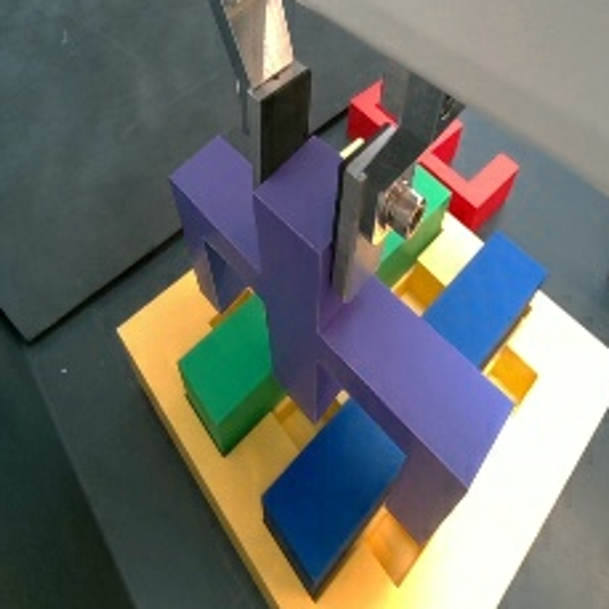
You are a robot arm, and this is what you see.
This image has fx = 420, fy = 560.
> is the point at (174, 182) closer than 25 cm to the camera
yep
> How far is the point at (171, 315) from me, looking through this camera?
26.8 cm
> So how far away from us is the point at (128, 166) in this picture?
34.2 cm
> Where along the depth axis is the point at (517, 487), counting from the camera?
22.3 cm
> Less than 40 cm between the lens and the point at (123, 477)?
yep
